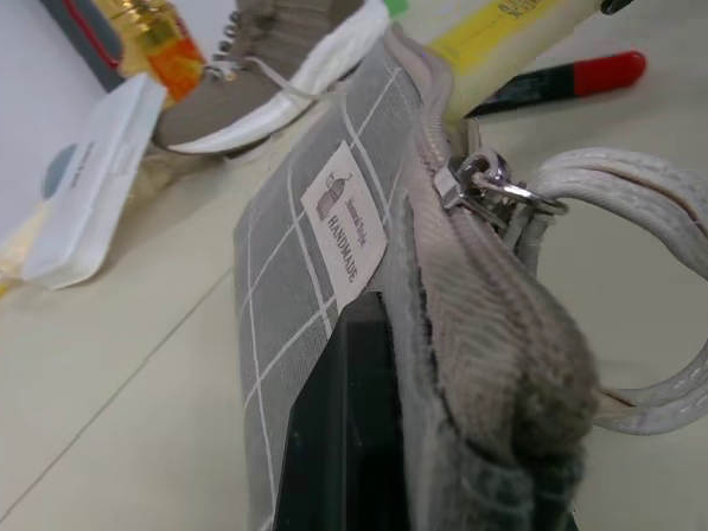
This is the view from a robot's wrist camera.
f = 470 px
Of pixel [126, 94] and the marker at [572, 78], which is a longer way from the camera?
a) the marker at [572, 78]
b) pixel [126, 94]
b) pixel [126, 94]
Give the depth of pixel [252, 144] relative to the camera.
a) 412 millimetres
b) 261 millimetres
a) 412 millimetres
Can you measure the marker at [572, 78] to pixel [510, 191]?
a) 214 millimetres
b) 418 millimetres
a) 214 millimetres
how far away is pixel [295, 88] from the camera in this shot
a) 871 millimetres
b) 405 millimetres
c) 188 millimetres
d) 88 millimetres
b) 405 millimetres
